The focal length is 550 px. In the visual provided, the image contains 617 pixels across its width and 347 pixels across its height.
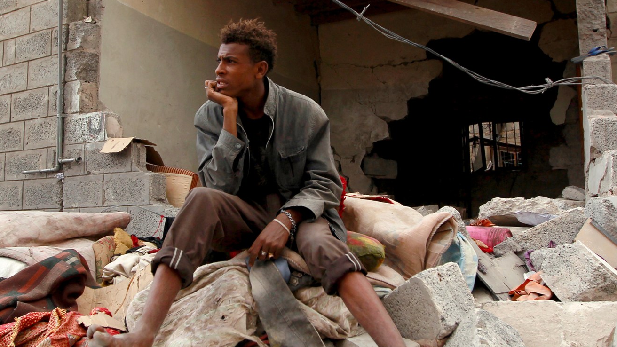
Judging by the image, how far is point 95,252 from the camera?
4.17 metres

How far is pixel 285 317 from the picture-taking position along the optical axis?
2.17 m

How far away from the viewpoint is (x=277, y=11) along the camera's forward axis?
27.8ft

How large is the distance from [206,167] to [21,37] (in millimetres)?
4732

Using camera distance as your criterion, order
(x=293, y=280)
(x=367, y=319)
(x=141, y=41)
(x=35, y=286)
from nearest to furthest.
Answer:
(x=367, y=319) → (x=293, y=280) → (x=35, y=286) → (x=141, y=41)

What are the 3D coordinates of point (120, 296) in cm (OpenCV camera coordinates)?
(-116, 76, 328)

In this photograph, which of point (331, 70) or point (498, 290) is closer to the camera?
point (498, 290)

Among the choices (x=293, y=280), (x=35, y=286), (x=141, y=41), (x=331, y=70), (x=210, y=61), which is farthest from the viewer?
(x=331, y=70)

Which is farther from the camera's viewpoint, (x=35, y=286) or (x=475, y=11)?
(x=475, y=11)

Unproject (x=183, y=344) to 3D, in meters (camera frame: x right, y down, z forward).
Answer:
(-0.49, 0.66, 2.09)

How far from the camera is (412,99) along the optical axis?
921cm

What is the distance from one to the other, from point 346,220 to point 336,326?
3.67ft

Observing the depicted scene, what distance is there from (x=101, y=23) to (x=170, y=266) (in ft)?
14.3

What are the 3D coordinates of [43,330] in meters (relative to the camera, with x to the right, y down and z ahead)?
(-1.28, 0.76, 2.56)

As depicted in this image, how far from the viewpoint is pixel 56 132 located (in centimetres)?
567

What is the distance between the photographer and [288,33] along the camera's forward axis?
8.79 metres

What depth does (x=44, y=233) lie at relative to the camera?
13.9 ft

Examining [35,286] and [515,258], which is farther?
[515,258]

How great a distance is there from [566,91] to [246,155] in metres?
7.76

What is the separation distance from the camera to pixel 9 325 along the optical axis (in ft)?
8.38

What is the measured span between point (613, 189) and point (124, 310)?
156 inches

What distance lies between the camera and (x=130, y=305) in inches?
94.7

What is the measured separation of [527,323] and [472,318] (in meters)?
0.61
